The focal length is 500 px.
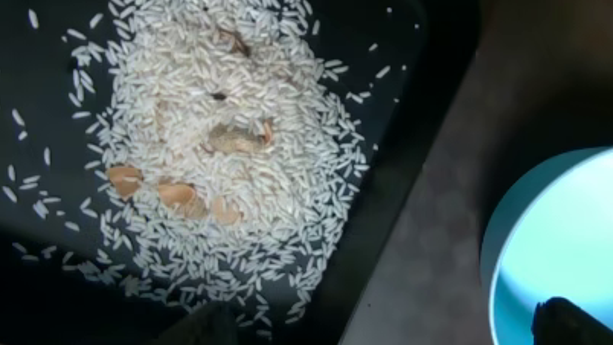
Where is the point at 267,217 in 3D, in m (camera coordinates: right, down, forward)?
(-0.016, 0.019, 0.218)

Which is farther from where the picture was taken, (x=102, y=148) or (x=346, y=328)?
(x=102, y=148)

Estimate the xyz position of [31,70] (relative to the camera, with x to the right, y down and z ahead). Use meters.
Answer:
(-0.106, -0.040, 0.208)

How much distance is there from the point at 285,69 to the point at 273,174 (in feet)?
0.142

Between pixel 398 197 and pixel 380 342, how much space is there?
87 mm

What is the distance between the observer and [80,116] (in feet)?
0.695

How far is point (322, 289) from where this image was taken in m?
0.227

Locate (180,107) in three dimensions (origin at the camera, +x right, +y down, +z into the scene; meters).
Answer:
(-0.047, -0.025, 0.200)

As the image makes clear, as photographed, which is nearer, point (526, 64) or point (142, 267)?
point (526, 64)

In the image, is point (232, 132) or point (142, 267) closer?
point (232, 132)

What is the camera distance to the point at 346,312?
197 millimetres

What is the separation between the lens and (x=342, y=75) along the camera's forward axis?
207 mm

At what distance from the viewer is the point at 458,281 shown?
0.228 meters

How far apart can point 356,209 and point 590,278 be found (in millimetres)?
122

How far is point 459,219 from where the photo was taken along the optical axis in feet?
0.726

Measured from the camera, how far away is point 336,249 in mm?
225

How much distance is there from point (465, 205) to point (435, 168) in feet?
0.075

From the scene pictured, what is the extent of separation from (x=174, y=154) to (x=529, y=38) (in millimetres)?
158

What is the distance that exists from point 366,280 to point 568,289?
0.113 metres

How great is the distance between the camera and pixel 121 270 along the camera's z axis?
228 mm

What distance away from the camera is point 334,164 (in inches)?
8.49
